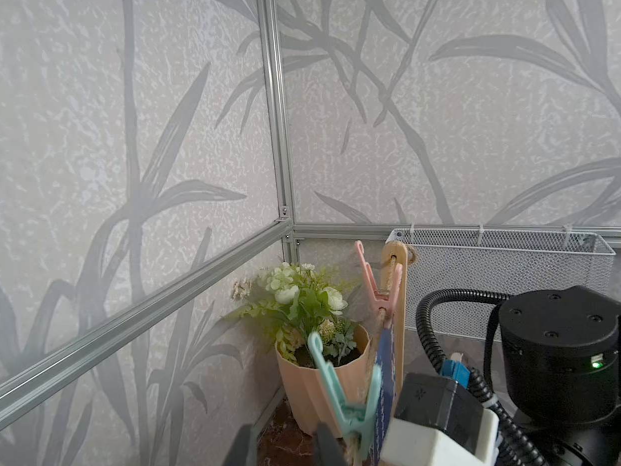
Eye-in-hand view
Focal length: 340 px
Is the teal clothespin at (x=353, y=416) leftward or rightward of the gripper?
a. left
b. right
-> b
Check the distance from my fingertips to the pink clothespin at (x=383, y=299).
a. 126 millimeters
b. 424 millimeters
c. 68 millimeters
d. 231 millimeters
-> d
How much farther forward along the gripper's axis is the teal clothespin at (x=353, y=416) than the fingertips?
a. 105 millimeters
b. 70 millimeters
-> b
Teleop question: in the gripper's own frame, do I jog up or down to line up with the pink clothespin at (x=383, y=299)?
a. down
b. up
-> a
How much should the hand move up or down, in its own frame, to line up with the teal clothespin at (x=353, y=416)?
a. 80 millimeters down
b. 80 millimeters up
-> a
